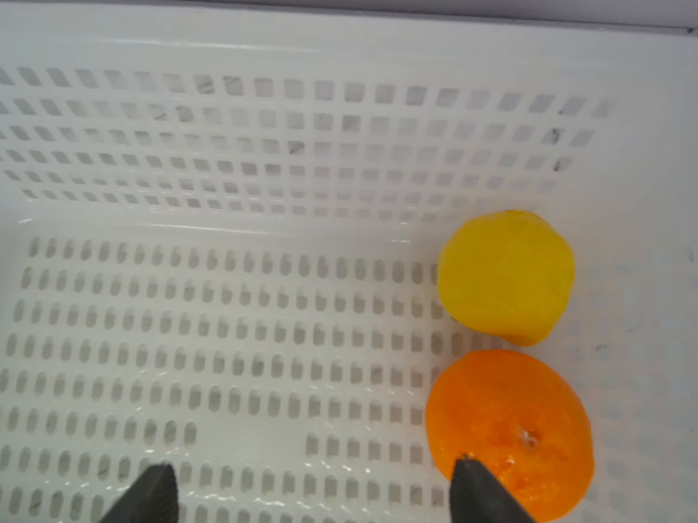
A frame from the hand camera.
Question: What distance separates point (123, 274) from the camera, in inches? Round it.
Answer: Its depth is about 8 in.

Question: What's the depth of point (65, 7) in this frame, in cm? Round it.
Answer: Maybe 13 cm.

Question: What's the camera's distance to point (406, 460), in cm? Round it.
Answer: Roughly 21 cm from the viewpoint.

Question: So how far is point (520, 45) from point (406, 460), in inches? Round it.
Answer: About 7 in apart.

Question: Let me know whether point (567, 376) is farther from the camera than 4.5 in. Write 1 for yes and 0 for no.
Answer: 1

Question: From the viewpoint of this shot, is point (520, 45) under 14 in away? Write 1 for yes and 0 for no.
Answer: 1

